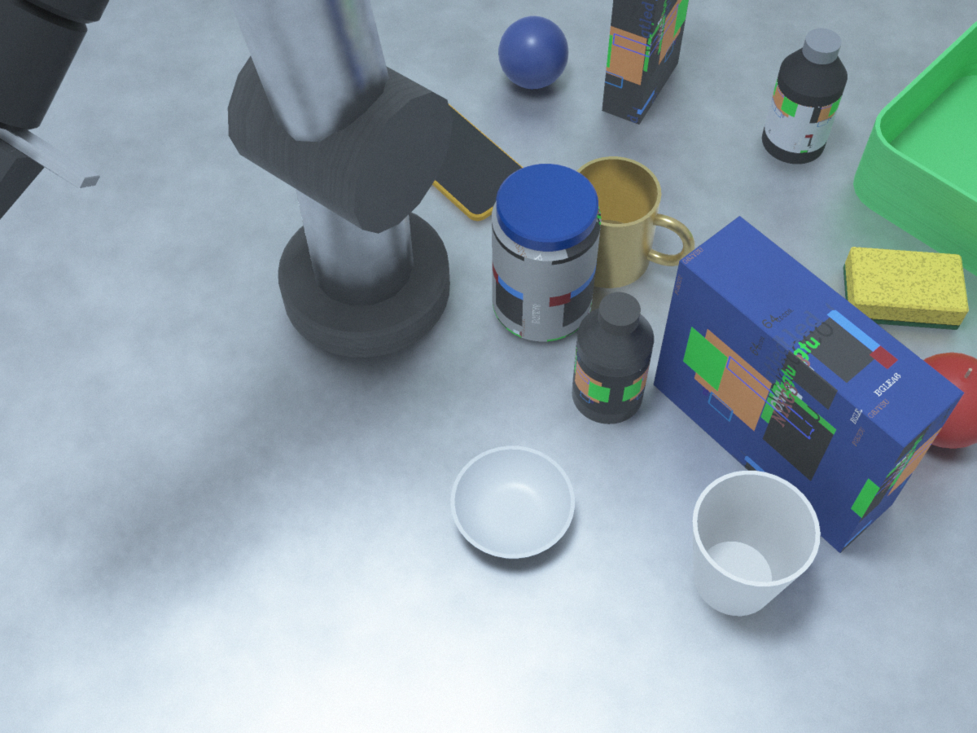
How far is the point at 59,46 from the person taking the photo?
1.761 feet

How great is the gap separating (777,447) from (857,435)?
9.6 cm

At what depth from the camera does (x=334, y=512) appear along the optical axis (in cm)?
90.2

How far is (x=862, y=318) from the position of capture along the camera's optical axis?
79.3 centimetres

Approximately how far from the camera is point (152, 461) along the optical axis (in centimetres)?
92.7

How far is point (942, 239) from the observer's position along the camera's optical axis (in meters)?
1.019

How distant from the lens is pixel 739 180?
1.078 m

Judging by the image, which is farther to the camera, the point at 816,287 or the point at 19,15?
the point at 816,287

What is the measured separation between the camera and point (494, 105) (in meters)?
1.130

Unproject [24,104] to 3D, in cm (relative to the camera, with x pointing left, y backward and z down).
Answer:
(21.2, -54.1, -12.0)

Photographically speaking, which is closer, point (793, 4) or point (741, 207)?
point (741, 207)

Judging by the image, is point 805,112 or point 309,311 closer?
point 309,311

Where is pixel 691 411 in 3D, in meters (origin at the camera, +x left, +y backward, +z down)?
(-0.161, -0.935, 0.036)

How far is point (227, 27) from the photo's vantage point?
46.88 inches

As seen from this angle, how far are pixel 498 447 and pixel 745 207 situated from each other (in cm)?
34.1

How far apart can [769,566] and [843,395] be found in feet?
0.560

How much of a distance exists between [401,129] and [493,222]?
132 millimetres
